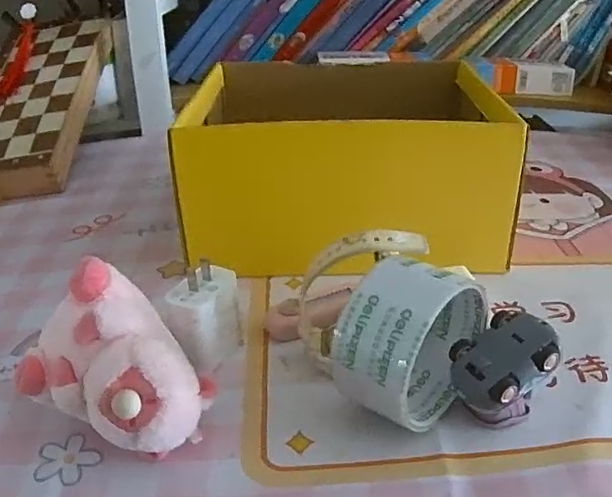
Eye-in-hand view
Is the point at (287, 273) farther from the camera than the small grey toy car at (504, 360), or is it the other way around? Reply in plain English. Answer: Of the point at (287, 273) and the small grey toy car at (504, 360), the one with the larger depth is the point at (287, 273).
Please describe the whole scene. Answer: An open yellow box stands on a table covered with a pink patterned cloth. In front of it are a pink plush toy, a white plug adapter, a watch-like strap, a roll of tape and an upturned toy car. Rows of books and a checked game board are in the background.
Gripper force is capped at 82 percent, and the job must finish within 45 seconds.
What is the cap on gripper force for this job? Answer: The gripper force is capped at 82 percent.
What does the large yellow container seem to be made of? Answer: It seems to be made of cardboard.
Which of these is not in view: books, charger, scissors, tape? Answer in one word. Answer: Scissors
